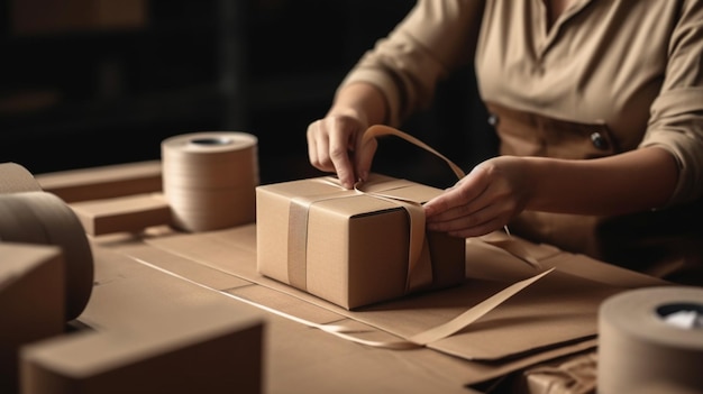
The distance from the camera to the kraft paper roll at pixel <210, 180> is 2.39 m.
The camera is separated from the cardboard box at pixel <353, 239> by 1.99 m.
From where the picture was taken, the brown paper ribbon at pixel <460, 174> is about 2.23 m away.
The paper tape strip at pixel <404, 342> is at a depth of 1.90 m.
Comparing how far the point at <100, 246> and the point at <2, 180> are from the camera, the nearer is the point at <2, 180>.
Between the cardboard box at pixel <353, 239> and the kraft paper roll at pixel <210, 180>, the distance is 0.46 m.
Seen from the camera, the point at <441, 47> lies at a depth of 2.63 m.
